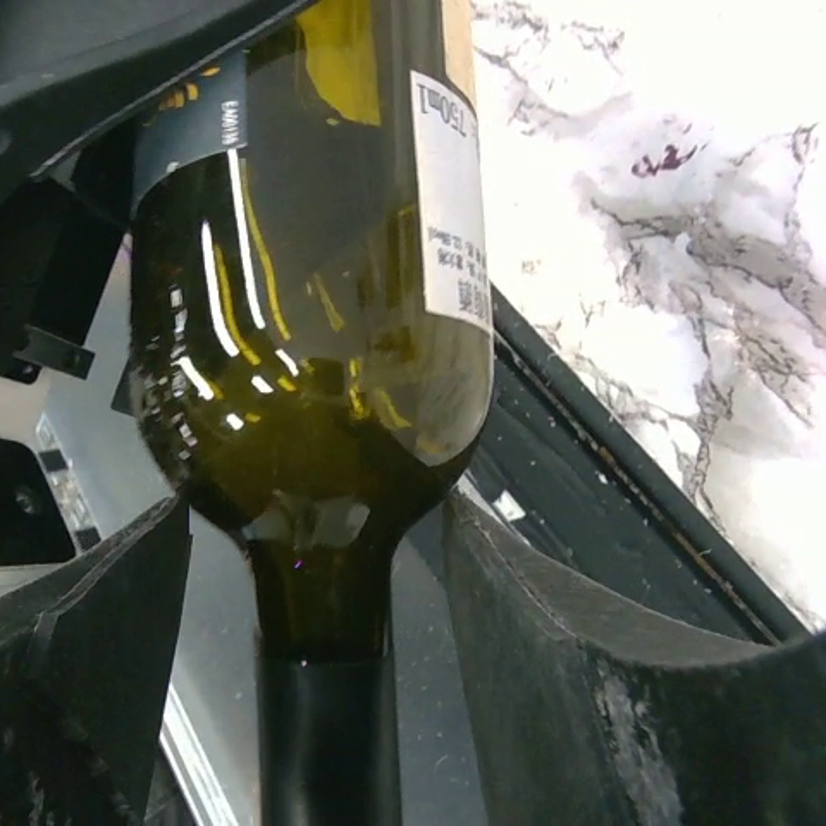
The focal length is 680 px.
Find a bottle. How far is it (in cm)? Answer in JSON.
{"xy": [310, 317], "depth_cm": 11.1}
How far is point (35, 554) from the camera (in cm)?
17.5
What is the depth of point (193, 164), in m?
0.116
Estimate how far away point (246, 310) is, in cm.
11.2
